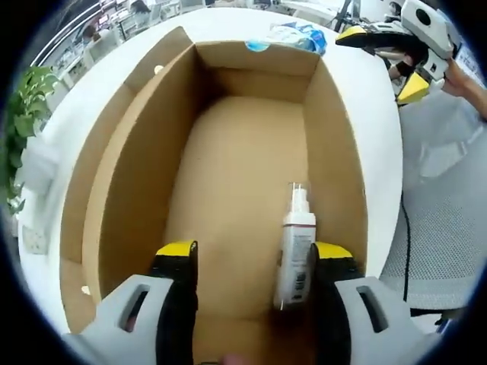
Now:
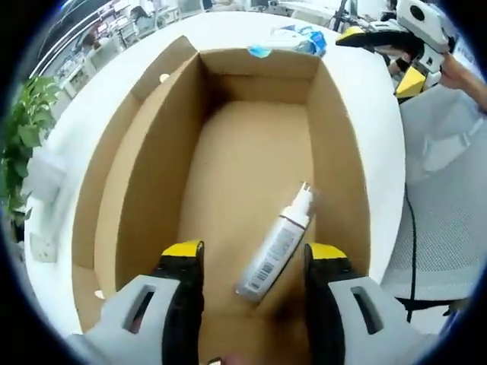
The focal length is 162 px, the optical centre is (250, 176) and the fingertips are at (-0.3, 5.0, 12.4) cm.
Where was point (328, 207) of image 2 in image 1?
[323, 209]
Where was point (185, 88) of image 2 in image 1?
[178, 80]
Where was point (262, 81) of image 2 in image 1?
[259, 77]
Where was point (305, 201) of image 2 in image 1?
[302, 198]
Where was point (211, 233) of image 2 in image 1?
[202, 232]
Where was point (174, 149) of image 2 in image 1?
[164, 143]
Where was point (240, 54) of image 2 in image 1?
[236, 47]
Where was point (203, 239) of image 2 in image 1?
[196, 238]
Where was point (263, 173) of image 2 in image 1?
[257, 171]
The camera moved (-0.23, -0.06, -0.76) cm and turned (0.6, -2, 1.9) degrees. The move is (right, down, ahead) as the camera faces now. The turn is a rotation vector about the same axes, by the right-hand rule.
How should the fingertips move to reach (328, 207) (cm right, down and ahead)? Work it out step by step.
Same point in image 1: (323, 209)
Lens distortion: small
With the camera's turn undone = (323, 209) rotated by (-0.6, 2, -1.9) degrees = (331, 209)
Disparity in x = 331 − 328 = 3 px, too small to triangulate
Estimated depth ≈ 13.3 cm
Right of the camera ≈ 7.1 cm
Down from the camera ≈ 2.9 cm
From the fingertips = (right, down, depth) − fingertips = (7.1, 2.9, 13.3) − (-0.3, 5.0, 12.4) = (7.4, -2.1, 0.9) cm
Is that point where the fingertips would close? no
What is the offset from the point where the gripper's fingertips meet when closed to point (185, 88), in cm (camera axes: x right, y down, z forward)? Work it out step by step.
Same point in image 1: (178, 80)
Lens distortion: too large to triangulate
Estimated depth ≈ 14.3 cm
Right of the camera ≈ -6.9 cm
Down from the camera ≈ -9.3 cm
From the fingertips = (right, down, depth) − fingertips = (-6.9, -9.3, 14.3) − (-0.3, 5.0, 12.4) = (-6.6, -14.3, 1.9) cm
Is that point where the fingertips would close? no
